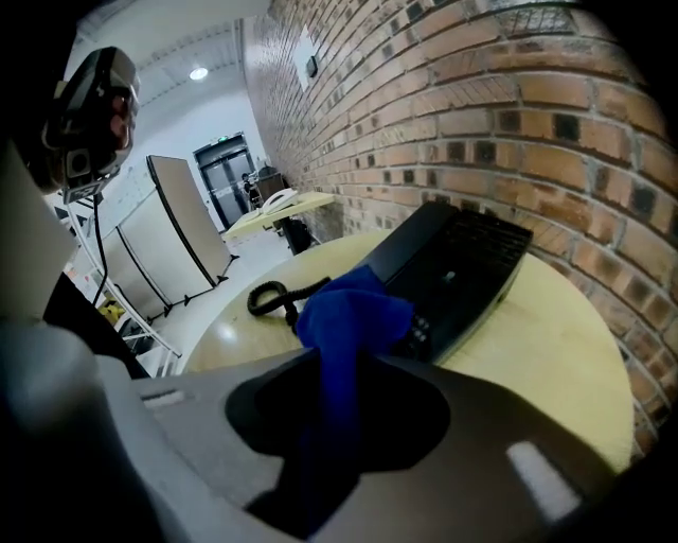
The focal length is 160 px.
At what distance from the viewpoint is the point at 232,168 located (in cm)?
411.8

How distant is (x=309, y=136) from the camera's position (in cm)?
86.2

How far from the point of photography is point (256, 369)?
6.3 centimetres

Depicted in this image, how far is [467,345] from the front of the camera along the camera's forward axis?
0.403 ft

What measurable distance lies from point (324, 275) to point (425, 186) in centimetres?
35.8

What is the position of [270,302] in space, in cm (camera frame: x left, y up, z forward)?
(9.4, -4.3, 20.3)

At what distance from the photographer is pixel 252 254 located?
249.7cm

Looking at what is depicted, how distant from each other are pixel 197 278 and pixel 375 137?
2.397 meters

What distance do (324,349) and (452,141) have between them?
0.432m

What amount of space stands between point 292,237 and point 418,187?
3.092ft

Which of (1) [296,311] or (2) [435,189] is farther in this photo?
(2) [435,189]

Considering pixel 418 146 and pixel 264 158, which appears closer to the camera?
pixel 418 146

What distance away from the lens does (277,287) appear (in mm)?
251

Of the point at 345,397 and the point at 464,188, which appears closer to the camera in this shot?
the point at 345,397

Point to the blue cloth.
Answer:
(355,314)

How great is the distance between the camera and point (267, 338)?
0.181 m

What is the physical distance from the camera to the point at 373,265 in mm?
158

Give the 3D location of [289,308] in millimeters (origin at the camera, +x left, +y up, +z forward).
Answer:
(66, -49, 200)
